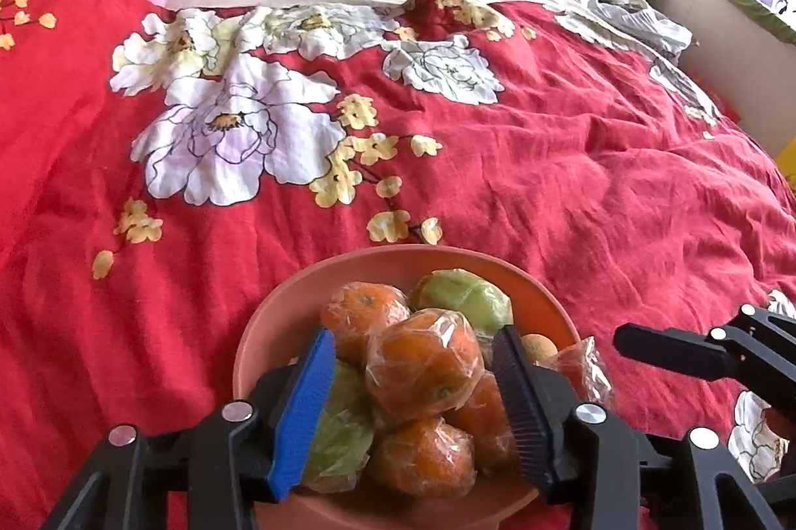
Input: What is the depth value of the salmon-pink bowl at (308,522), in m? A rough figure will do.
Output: Approx. 0.12 m.
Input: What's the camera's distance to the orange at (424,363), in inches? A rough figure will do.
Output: Approx. 5 in.
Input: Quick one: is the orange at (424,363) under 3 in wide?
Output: Yep.
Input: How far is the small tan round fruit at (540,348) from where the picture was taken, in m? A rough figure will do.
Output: Approx. 0.17 m.
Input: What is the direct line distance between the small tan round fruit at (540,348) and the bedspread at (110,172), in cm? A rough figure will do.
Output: Approx. 28 cm.
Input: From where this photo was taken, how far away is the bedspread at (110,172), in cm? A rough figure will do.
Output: Approx. 21 cm.
